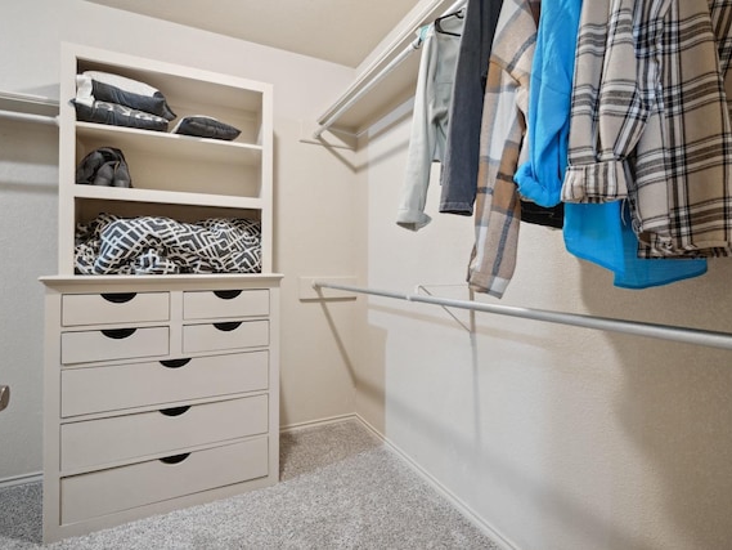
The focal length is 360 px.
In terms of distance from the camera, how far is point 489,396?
1.32m

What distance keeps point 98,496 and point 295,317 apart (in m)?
1.15

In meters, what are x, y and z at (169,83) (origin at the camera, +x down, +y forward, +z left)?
(-0.86, 1.58, 0.88)

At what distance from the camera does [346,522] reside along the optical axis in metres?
1.36

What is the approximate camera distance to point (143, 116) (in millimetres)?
1423

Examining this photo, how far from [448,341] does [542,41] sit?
1.14 m

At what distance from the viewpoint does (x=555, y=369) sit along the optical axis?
3.63 ft

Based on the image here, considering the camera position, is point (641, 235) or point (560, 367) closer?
point (641, 235)

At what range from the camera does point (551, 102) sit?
0.56 m

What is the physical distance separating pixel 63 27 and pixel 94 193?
0.91 metres

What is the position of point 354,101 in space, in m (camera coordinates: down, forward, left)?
(-0.80, 1.65, 0.06)

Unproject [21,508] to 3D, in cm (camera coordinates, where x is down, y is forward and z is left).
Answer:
(94, 140, 139)

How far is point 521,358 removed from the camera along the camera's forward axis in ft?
3.95

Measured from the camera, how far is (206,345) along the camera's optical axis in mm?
1467

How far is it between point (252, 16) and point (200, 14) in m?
0.26

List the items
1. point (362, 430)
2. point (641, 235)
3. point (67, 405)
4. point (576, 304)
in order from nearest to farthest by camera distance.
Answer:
point (641, 235), point (576, 304), point (67, 405), point (362, 430)

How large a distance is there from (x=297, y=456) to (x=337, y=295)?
912mm

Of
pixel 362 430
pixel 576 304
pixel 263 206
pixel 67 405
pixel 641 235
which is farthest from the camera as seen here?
pixel 362 430

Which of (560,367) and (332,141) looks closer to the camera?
(560,367)

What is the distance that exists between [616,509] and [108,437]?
1655mm

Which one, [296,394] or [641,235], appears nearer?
[641,235]

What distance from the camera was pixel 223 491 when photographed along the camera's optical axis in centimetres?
149

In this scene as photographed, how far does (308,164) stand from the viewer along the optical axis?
84.2 inches
